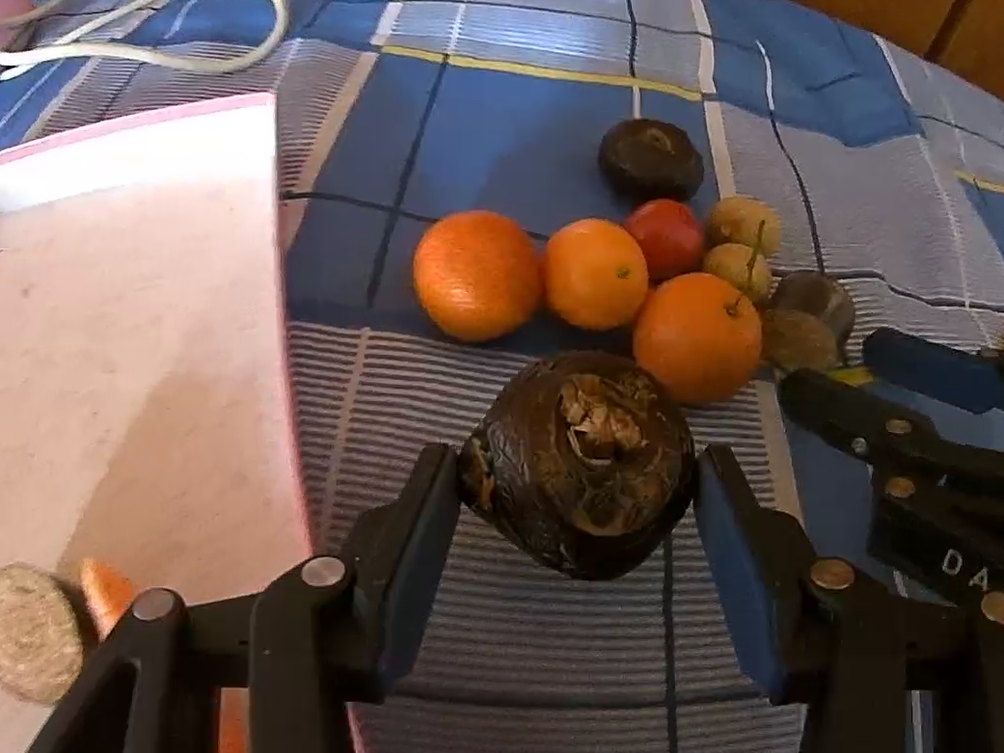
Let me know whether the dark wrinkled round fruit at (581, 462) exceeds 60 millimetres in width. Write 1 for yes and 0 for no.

0

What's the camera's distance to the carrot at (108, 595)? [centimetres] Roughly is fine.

Looks like 9 centimetres.

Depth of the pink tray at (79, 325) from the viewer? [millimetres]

148 millimetres, roughly.

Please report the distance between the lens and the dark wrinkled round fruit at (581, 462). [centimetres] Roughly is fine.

Depth: 11 centimetres.

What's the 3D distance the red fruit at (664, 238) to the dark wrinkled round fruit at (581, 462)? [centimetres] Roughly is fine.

I get 11 centimetres.

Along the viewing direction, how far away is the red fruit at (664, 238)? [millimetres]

I'd estimate 205 millimetres.

